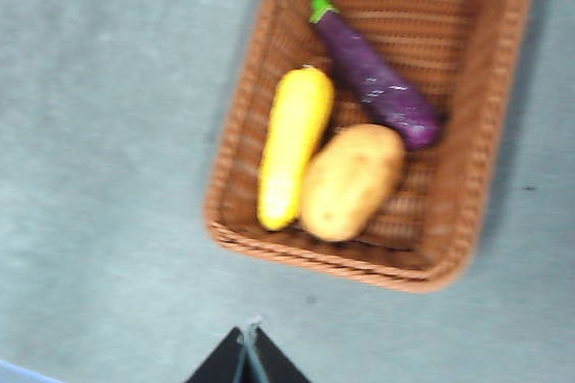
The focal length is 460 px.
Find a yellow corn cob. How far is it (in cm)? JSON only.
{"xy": [302, 106], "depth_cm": 35.9}
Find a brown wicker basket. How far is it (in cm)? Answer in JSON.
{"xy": [454, 47], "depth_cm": 38.3}
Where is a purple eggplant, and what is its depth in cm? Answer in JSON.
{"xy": [394, 102], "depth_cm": 33.9}
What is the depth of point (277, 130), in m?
0.364
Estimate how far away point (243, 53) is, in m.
0.444
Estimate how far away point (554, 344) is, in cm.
33.4
